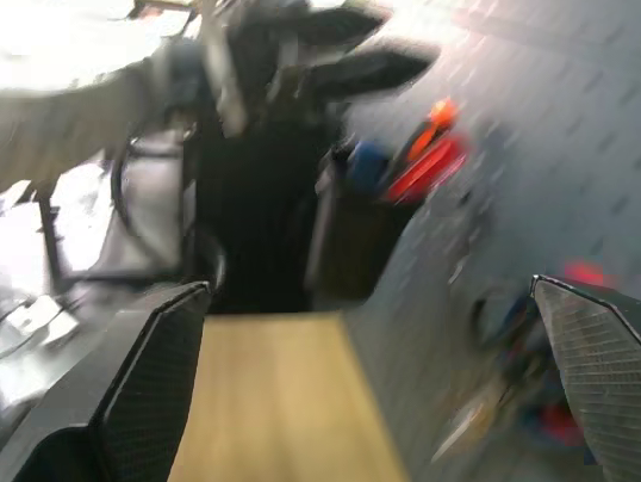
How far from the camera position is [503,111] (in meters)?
0.336

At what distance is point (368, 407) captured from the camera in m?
0.532

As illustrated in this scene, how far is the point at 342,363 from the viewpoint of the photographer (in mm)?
602

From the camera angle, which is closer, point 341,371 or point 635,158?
point 635,158

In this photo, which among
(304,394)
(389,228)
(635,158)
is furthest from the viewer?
(304,394)

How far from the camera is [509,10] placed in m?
0.331

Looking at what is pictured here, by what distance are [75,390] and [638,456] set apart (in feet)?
0.273

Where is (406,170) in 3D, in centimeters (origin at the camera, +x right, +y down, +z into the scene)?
(6.7, -5.5, 36.3)

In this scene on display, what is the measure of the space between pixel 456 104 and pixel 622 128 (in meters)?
0.166

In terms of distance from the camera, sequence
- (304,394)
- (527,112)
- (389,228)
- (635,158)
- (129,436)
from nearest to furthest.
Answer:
1. (129,436)
2. (635,158)
3. (527,112)
4. (389,228)
5. (304,394)

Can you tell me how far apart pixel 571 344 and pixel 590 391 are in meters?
0.010

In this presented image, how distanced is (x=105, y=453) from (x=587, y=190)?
27.6 cm

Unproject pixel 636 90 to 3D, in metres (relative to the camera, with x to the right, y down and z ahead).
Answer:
(0.162, -0.077, 0.237)

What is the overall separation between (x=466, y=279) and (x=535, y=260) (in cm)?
7.7

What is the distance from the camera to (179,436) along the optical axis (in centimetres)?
8.4

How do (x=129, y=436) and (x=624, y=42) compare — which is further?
(x=624, y=42)

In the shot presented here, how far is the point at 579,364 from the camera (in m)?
0.087

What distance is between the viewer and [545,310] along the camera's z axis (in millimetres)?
103

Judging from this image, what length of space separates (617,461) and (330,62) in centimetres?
27.4

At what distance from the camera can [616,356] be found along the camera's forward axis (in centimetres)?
7.5

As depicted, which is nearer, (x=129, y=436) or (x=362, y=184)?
(x=129, y=436)

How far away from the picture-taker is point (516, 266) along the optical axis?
317mm

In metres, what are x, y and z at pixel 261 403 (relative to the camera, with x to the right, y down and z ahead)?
(-0.065, 0.180, 0.516)
